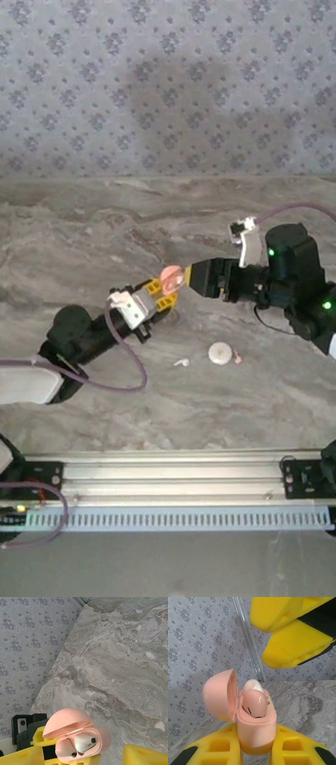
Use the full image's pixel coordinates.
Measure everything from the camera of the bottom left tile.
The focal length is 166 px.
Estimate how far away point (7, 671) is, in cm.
67.8
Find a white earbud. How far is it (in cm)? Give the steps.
Location: (83, 743)
Endpoints: (75, 747), (91, 735)
Apparent span = √((91 − 75)² + (747 − 735)²) = 20 px
Actual span ≈ 1.5 cm
Depth = focal length × actual span / apparent span = 166 × 1.5 / 20 = 12.4 cm
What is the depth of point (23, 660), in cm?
70.8
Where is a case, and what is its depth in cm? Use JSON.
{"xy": [68, 718], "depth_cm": 12.2}
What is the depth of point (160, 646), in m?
0.400
